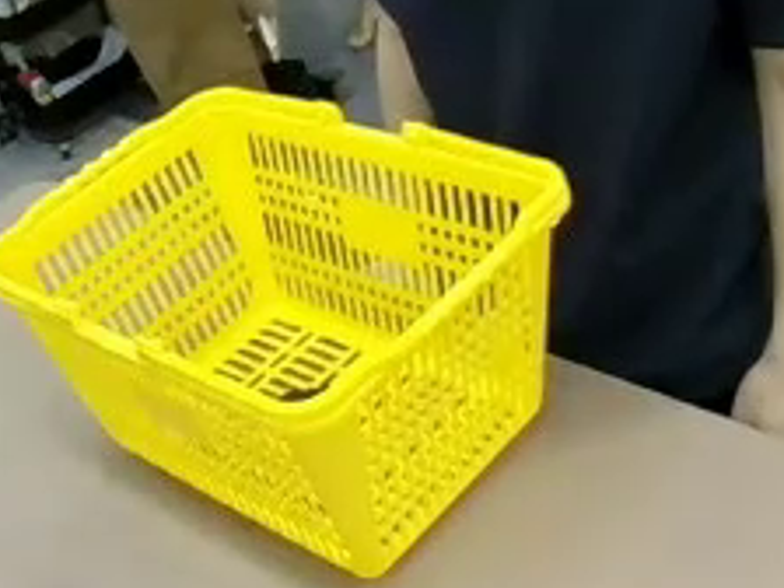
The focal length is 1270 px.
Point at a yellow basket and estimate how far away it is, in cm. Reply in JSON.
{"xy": [288, 299], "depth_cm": 103.4}
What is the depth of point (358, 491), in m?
0.730
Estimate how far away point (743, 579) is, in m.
0.724
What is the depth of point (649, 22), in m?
0.833
